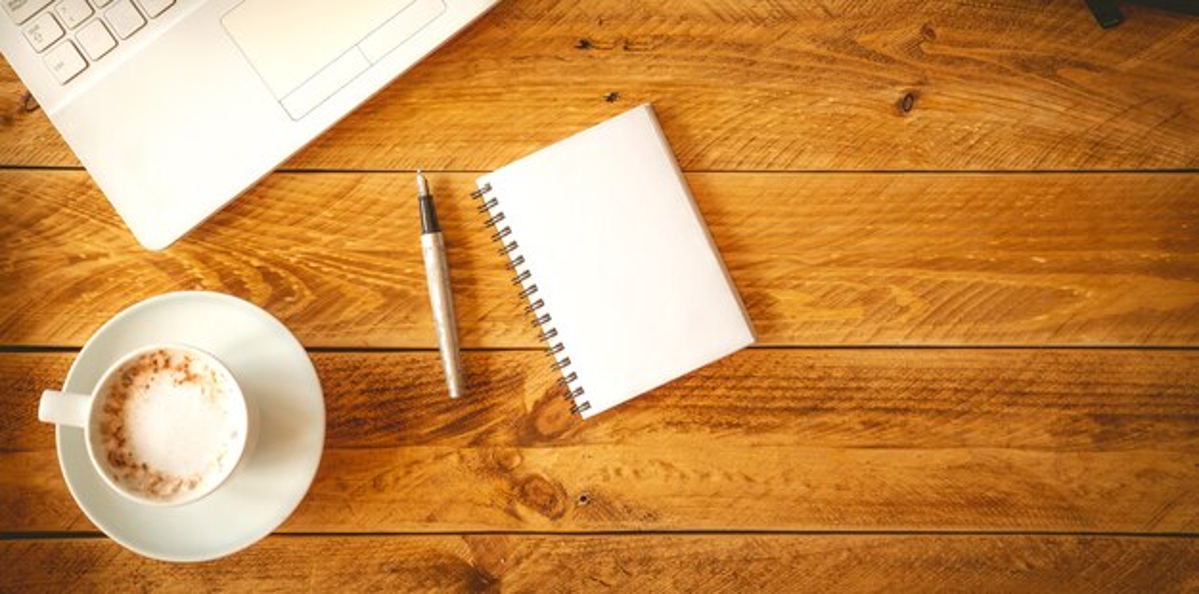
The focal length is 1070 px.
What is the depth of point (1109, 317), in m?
0.63
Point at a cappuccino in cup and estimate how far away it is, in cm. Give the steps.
Pixel: (159, 424)
Edges: (39, 412), (249, 432)
Apparent size = √((249 − 39)² + (432 − 412)²) = 211 px
Physical size ≈ 11.5 cm
Distance = focal length × physical size ÷ apparent size = 1070 × 11.5 ÷ 211 = 58.3 cm
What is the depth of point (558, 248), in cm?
62.9
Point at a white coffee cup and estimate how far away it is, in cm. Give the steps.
Pixel: (100, 451)
Edges: (39, 412), (253, 435)
Apparent size = √((253 − 39)² + (435 − 412)²) = 215 px
Physical size ≈ 11.4 cm
Distance = focal length × physical size ÷ apparent size = 1070 × 11.4 ÷ 215 = 56.7 cm
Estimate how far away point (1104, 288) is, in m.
0.63
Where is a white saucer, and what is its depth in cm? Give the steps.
Pixel: (269, 458)
Edges: (177, 560), (240, 299)
Apparent size = √((240 − 177)² + (560 − 299)²) = 268 px
Physical size ≈ 15.1 cm
Distance = focal length × physical size ÷ apparent size = 1070 × 15.1 ÷ 268 = 60.3 cm
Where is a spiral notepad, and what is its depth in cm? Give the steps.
Pixel: (613, 263)
Edges: (560, 144), (671, 378)
Apparent size = √((671 − 560)² + (378 − 144)²) = 259 px
Physical size ≈ 15.2 cm
Distance = focal length × physical size ÷ apparent size = 1070 × 15.2 ÷ 259 = 62.8 cm
